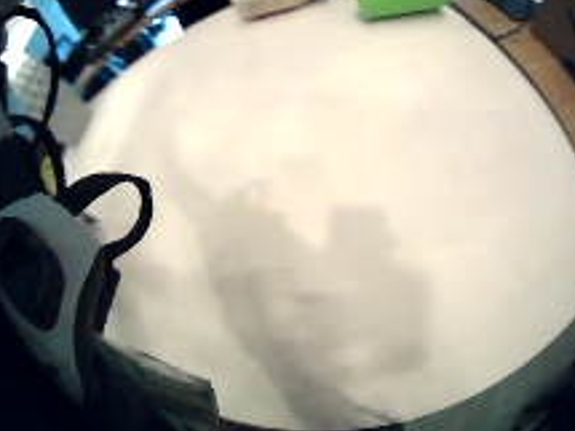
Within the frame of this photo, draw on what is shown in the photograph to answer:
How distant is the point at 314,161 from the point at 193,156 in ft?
0.465

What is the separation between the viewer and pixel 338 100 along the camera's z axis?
0.571 ft

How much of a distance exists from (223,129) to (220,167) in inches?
1.86

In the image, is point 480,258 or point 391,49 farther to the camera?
point 391,49

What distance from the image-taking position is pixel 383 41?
0.169 metres

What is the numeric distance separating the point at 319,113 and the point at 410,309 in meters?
0.181

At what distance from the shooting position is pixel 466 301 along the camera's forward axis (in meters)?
0.114

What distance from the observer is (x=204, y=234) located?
0.194m

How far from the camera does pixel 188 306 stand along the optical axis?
0.613 ft

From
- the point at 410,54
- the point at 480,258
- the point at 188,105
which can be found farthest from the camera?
the point at 188,105

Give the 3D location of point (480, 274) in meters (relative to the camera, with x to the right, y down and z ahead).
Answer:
(0.132, 0.055, 0.113)

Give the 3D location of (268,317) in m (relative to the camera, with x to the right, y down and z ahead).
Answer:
(-0.016, 0.080, 0.161)

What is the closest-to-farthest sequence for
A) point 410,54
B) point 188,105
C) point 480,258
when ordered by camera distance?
1. point 480,258
2. point 410,54
3. point 188,105

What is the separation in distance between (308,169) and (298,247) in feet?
0.209

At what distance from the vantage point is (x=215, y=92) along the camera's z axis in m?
0.236

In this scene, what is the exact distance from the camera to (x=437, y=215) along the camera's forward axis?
0.131m

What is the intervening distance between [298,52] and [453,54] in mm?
197

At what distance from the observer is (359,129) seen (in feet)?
0.530

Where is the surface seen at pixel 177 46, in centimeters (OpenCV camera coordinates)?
(-26.2, -33.9, 32.6)

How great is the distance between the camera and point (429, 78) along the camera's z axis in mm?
144

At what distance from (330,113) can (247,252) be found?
14.4cm

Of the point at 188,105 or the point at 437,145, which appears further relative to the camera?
the point at 188,105

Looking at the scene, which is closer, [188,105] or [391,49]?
[391,49]
